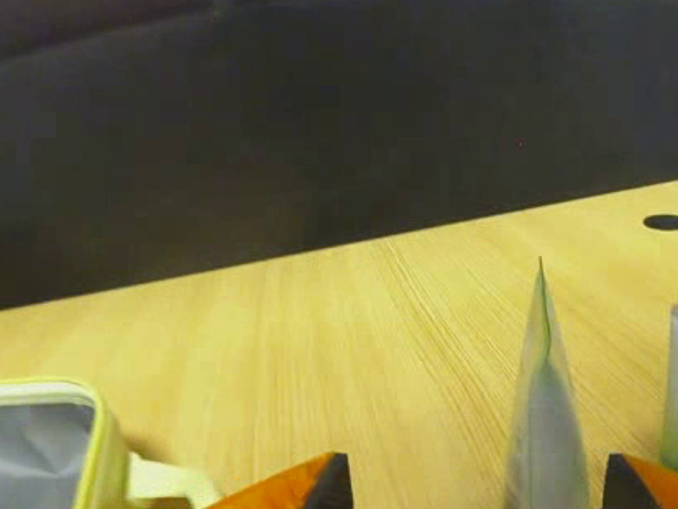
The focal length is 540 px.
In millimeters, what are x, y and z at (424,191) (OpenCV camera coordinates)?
(102, -87, 623)

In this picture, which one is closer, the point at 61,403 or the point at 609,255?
the point at 61,403

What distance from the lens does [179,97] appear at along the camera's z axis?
0.530 meters

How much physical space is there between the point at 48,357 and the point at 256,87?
395 mm

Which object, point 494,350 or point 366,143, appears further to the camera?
point 366,143

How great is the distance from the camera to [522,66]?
55.0 centimetres

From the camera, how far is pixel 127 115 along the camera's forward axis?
532 mm

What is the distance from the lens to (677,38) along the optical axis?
532 millimetres

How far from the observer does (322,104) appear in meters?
0.554

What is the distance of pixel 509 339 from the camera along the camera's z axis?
39.2 cm

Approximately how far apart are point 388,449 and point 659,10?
0.655 m

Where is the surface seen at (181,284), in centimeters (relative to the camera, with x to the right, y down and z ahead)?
(-19.6, 4.2, 62.7)

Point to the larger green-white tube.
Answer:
(547,426)

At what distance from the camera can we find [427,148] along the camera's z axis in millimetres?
595

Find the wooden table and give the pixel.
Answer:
[345, 345]

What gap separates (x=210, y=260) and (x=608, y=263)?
18.11 inches

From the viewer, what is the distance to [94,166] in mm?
557

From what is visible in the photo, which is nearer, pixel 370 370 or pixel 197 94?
pixel 370 370

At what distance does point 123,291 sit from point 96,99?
0.266 meters
